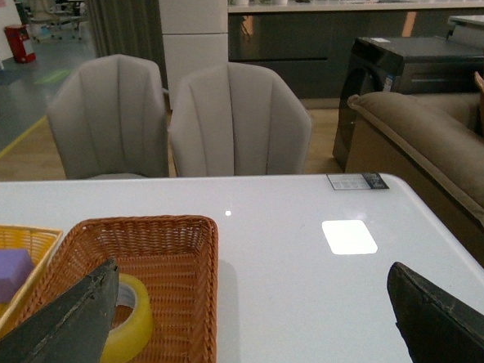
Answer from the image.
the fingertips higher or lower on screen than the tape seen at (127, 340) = Higher.
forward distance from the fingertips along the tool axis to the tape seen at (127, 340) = 17 centimeters.
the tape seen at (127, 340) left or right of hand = Left.
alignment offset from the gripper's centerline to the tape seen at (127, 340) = Left: 13 centimeters, down: 27 centimeters.
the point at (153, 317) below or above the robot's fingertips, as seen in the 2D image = Below.
